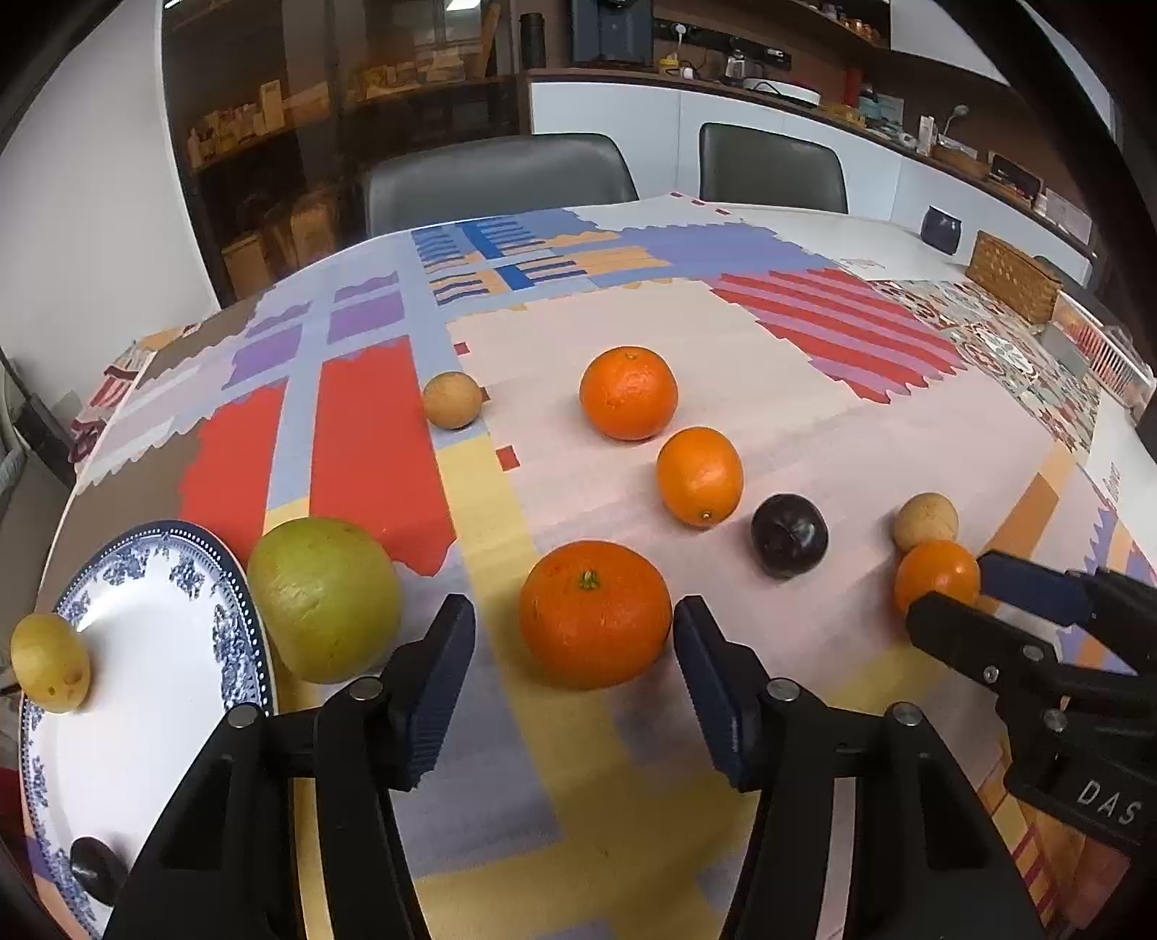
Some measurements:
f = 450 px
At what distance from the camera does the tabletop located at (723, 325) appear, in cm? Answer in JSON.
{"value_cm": 25.4}
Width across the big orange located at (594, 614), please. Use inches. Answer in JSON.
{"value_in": 1.5}
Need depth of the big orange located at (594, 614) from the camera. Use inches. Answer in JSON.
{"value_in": 4.0}
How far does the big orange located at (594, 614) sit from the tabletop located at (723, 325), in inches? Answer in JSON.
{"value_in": 8.7}
